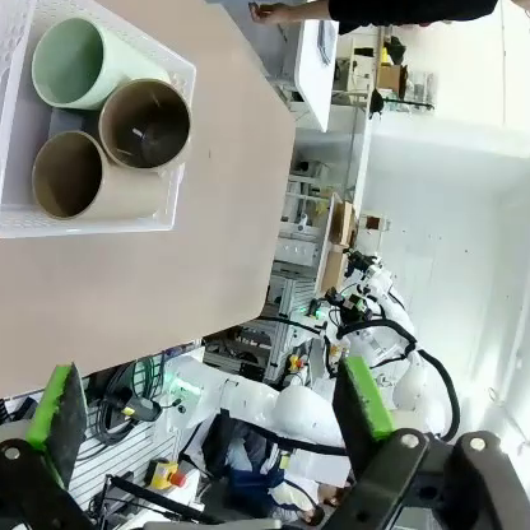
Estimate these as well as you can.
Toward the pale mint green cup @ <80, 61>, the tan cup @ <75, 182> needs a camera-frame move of 1 cm to the right, 12 cm up and 4 cm back.
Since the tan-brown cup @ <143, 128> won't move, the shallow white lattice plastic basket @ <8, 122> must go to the right in the image to meet it.
